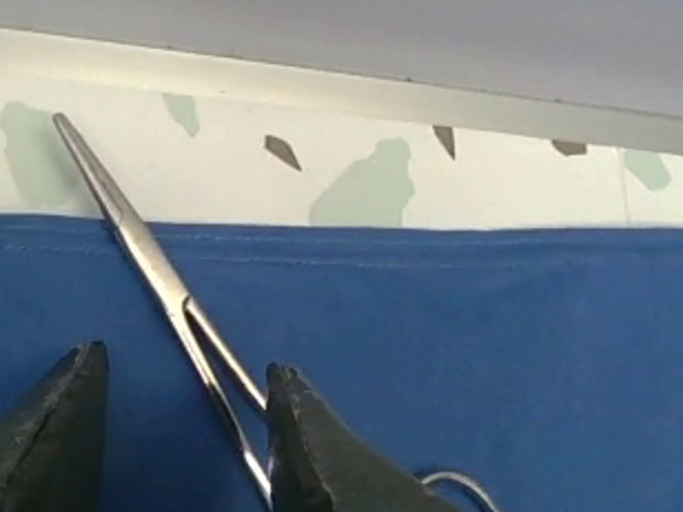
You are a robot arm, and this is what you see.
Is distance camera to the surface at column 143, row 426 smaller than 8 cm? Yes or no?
No
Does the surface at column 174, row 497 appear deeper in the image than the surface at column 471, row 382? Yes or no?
No
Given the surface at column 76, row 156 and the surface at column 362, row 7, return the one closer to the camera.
The surface at column 76, row 156.
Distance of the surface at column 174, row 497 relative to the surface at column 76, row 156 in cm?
roughly 6.8 cm
